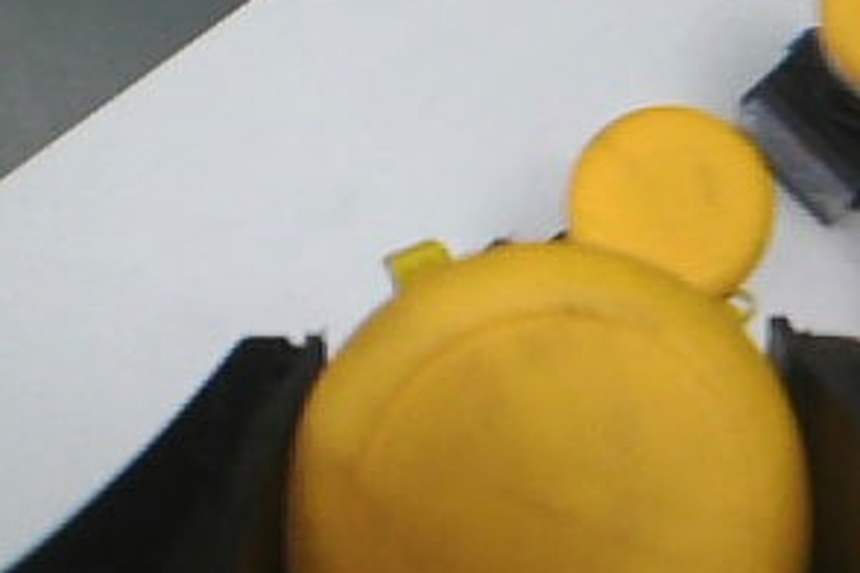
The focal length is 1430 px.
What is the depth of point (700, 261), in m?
0.254
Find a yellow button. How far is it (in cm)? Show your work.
Location: (551, 486)
Edge pixels: (291, 521), (808, 521)
Size in pixels = 808 - 291 = 517 px
Real size ≈ 3.7 cm
Depth = focal length × real size / size in pixels = 1430 × 3.7 / 517 = 10.2 cm
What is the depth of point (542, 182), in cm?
33.7
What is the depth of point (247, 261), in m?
0.325
